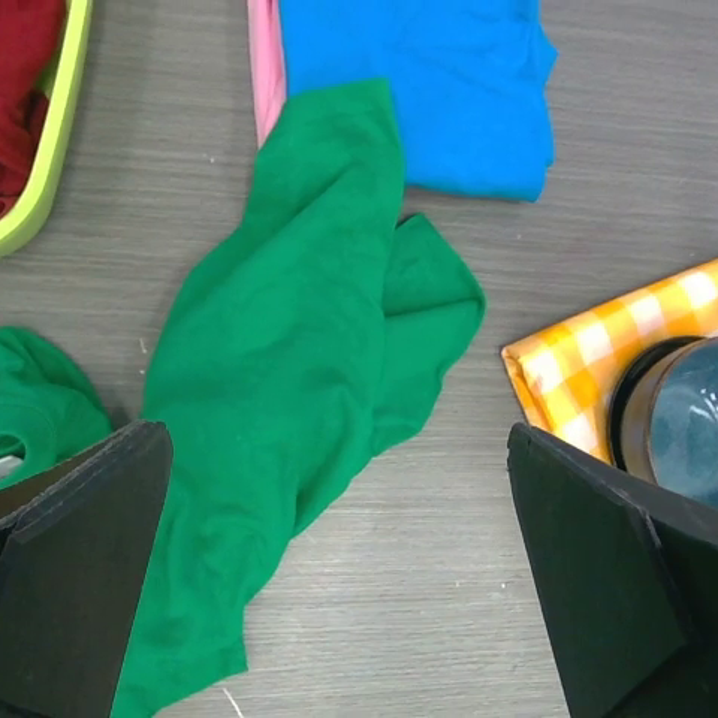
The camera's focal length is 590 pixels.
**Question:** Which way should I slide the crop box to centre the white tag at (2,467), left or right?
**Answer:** left

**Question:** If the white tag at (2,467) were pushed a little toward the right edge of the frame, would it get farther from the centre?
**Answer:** no

